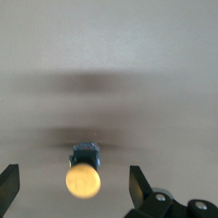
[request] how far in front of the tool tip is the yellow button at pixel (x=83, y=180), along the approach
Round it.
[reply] 4 cm
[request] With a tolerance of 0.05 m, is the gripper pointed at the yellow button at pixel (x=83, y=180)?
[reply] yes
